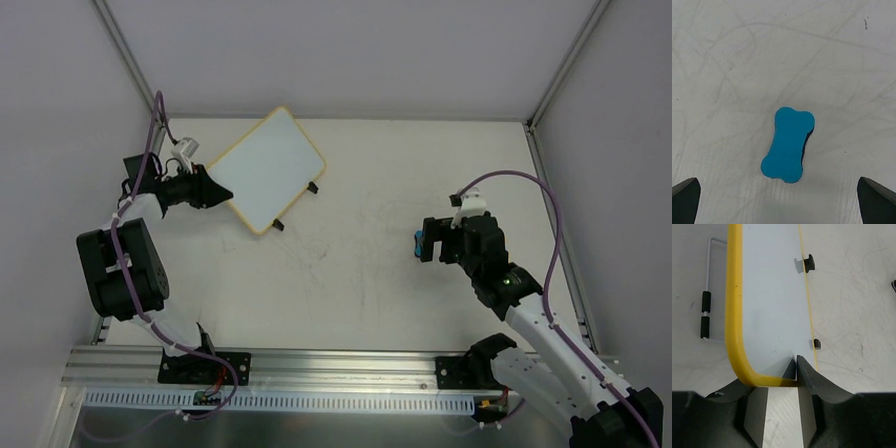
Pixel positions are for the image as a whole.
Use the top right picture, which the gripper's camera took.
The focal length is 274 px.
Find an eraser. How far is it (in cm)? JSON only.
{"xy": [787, 144], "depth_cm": 27.0}
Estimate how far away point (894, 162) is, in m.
0.281
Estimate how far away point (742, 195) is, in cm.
28.5
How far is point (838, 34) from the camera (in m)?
0.308
